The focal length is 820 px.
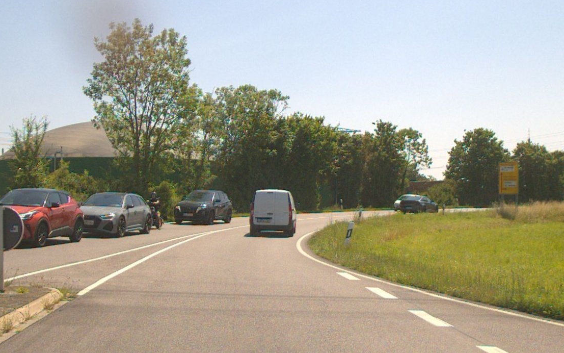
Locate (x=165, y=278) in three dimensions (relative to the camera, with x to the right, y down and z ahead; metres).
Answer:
(-2.15, 1.80, 15.09)

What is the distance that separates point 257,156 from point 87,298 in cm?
4761

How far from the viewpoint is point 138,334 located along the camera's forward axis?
9.07 m

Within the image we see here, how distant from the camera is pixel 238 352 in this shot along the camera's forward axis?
27.2 ft

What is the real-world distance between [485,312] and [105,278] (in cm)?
663

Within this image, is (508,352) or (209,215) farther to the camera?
(209,215)

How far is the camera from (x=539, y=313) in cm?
1218

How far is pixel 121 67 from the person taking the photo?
42.7 metres

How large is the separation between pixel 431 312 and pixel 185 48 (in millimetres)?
37860

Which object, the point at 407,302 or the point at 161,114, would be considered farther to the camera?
the point at 161,114

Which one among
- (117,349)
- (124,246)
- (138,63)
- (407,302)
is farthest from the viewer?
(138,63)

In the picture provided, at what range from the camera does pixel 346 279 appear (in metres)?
16.4

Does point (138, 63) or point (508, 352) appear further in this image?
point (138, 63)

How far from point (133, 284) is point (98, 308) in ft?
9.69

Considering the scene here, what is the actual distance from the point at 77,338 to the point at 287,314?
3.44 meters

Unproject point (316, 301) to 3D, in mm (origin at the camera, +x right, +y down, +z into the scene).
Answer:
(536, 1841, 12759)

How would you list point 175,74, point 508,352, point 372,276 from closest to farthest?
point 508,352
point 372,276
point 175,74

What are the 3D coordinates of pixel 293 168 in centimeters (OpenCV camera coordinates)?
(93, -64, 6598)

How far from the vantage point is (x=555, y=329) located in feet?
34.7

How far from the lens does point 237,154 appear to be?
2281 inches

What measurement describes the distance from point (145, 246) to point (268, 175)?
38.0m

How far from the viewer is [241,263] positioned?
63.5 ft

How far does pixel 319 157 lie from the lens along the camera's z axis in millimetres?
68386
